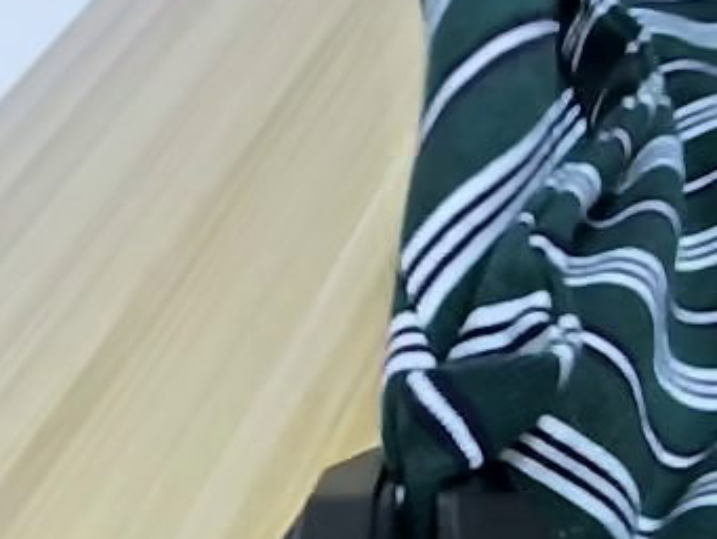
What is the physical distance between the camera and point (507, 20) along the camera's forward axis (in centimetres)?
11.0

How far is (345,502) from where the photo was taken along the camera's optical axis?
69mm

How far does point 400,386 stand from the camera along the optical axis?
0.257 feet

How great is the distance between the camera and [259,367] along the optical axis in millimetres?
257

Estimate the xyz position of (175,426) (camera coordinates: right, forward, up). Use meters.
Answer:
(-0.075, 0.258, -0.064)

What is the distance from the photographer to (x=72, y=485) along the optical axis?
265mm

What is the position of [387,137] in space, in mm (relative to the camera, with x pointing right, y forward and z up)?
(15, 330, 62)

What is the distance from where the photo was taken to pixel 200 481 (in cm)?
22.9

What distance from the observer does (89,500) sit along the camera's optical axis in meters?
0.25

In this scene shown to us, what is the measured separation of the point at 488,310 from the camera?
3.52 inches

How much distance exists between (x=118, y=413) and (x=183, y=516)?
0.263ft

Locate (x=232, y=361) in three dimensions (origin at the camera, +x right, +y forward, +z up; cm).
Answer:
(-5.3, 26.9, -3.9)

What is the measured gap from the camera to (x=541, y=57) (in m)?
0.11
